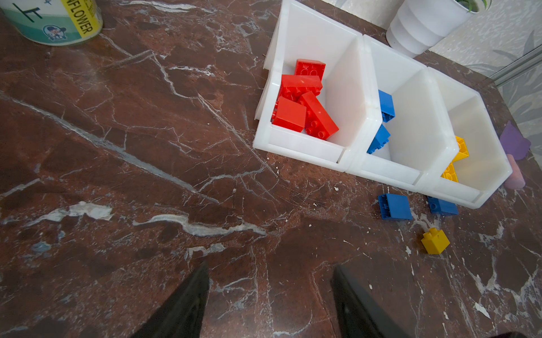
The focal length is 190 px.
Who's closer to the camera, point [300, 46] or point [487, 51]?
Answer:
point [300, 46]
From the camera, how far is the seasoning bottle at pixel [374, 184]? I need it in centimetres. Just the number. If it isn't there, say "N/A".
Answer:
N/A
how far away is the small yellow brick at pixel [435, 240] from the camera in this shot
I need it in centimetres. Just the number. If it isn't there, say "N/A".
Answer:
26.3
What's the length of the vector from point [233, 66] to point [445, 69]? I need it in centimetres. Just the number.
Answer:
58.1
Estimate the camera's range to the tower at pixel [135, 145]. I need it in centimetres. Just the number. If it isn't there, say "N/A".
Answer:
N/A
